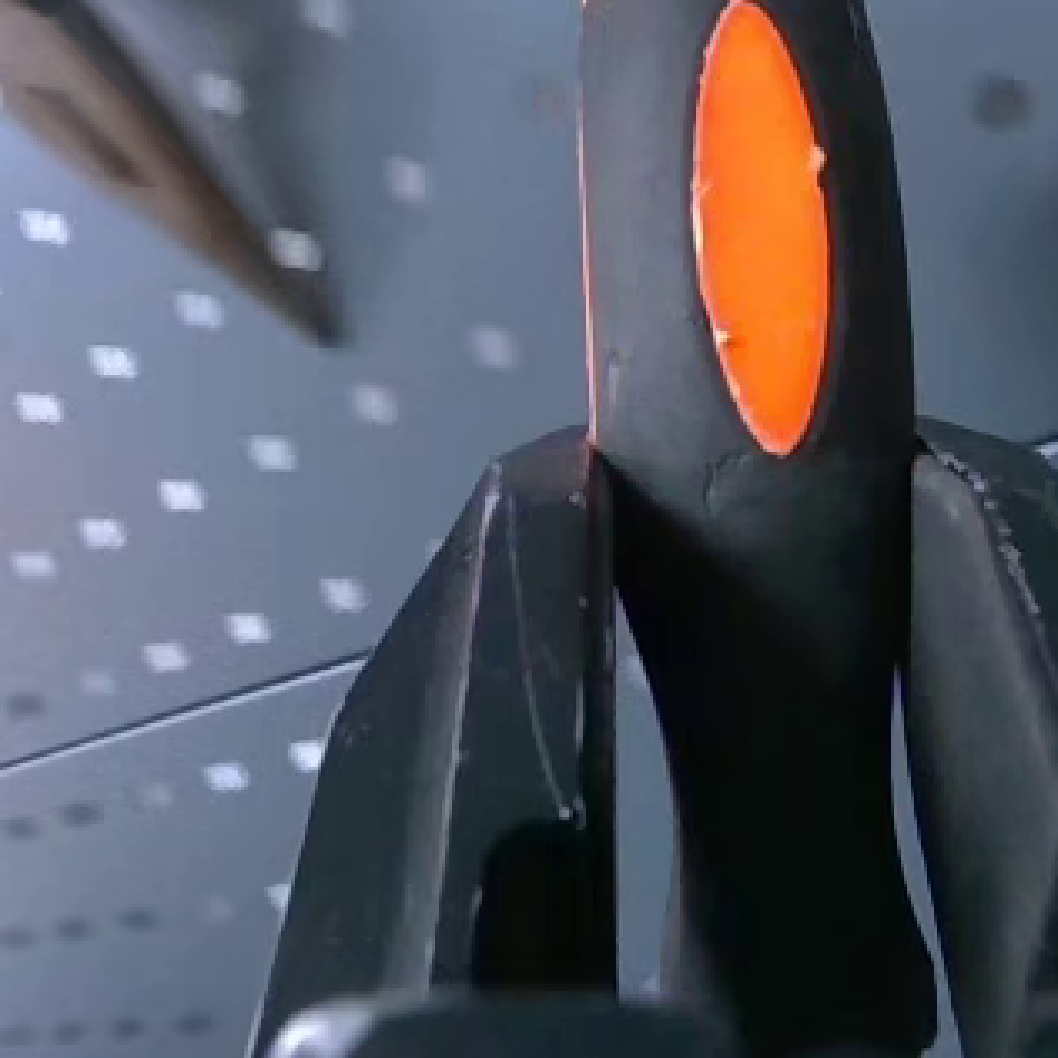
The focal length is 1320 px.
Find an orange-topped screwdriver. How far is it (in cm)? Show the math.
Location: (741, 195)
Edges: (612, 476), (910, 465)
Size in the image = sqrt((910 - 612)^2 + (476 - 465)^2) = 298 px
True size: about 2.0 cm
Depth = focal length * true size / size in the image = 1320 * 2.0 / 298 = 8.9 cm
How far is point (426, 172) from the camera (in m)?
0.18
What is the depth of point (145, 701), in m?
0.24
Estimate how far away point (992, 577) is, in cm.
7.5
